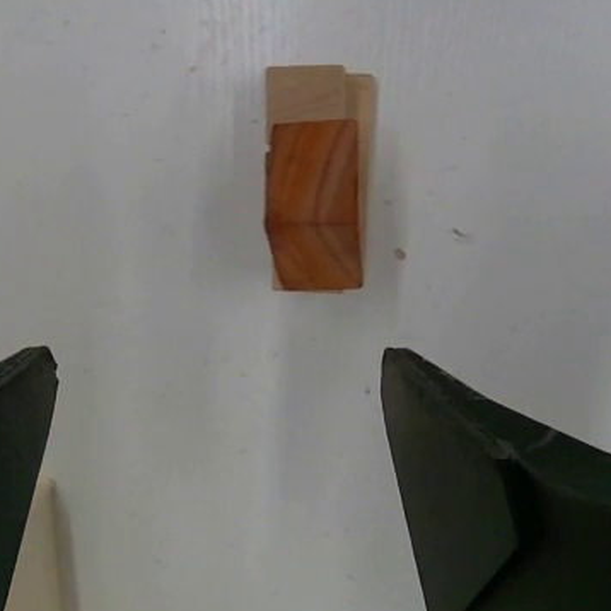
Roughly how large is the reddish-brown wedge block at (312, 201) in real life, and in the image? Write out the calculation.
Real size ≈ 5.8 cm
Opposite edges: (310, 122), (315, 291)
Size in pixels = √((315 - 310)² + (291 - 122)²) = 169 px
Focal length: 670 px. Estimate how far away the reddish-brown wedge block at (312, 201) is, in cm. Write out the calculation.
Depth = focal length · real size / size in pixels = 670 · 5.8 / 169 = 23.0 cm
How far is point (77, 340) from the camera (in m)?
0.352
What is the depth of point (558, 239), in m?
0.292
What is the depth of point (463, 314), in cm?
31.0
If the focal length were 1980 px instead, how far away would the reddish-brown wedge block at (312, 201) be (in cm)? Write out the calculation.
Depth = focal length · real size / size in pixels = 1980 · 5.8 / 169 = 68.0 cm
